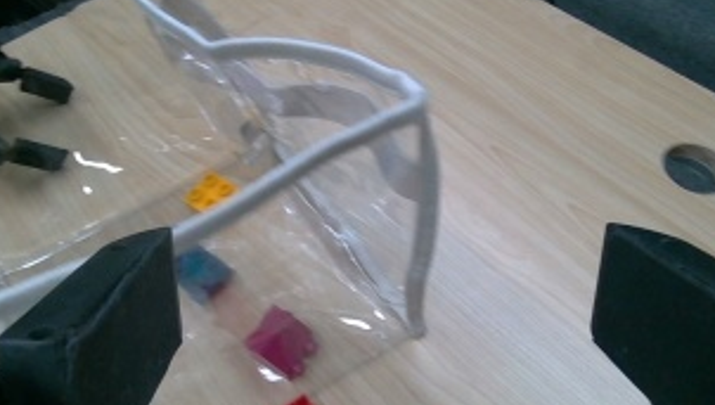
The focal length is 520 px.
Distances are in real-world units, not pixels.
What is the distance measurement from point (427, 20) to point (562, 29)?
129 mm

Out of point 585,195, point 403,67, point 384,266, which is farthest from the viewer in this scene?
point 403,67

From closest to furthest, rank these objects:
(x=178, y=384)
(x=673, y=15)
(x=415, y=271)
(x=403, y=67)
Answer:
(x=415, y=271), (x=178, y=384), (x=403, y=67), (x=673, y=15)

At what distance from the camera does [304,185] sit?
401 millimetres

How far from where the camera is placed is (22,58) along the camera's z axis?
49.9cm

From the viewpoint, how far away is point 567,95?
0.455 meters

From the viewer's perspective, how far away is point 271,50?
20.4cm

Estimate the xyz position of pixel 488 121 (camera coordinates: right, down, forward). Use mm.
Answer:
(111, -68, 441)

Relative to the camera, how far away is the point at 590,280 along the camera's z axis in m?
0.361

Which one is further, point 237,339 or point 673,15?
point 673,15

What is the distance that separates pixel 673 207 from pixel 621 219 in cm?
4.2

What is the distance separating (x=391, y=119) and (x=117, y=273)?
0.382 feet

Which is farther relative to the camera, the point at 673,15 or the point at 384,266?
the point at 673,15

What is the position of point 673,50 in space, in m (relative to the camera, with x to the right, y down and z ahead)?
(0.840, -0.403, 1.399)

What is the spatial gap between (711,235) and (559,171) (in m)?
0.113

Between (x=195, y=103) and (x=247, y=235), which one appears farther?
(x=195, y=103)

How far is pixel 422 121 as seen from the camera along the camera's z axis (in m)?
0.189

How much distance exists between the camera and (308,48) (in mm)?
199

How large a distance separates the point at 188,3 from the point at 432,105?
0.238m

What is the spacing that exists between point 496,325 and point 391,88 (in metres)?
0.214

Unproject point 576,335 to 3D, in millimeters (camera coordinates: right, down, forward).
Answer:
(144, 87, 341)

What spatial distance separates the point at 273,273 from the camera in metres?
0.368

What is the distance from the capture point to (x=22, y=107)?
462 millimetres
